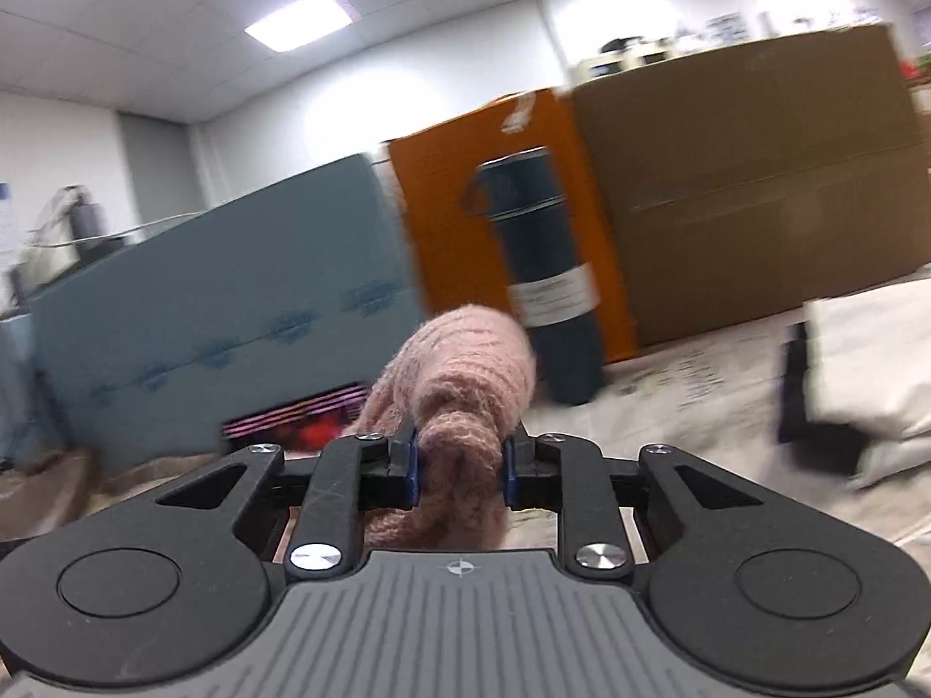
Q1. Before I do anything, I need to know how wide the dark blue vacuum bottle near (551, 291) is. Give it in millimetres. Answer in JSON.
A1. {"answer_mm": 72}

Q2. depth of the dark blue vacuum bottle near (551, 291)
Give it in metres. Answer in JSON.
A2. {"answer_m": 0.404}

